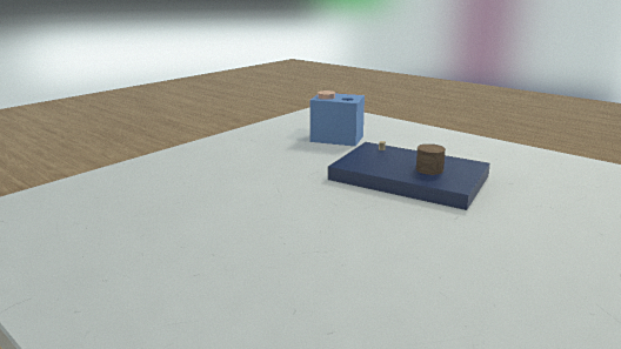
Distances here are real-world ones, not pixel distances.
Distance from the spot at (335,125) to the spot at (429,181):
9 inches
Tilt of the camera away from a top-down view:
68 deg
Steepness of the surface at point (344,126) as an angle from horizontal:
90 deg
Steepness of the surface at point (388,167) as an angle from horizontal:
0 deg
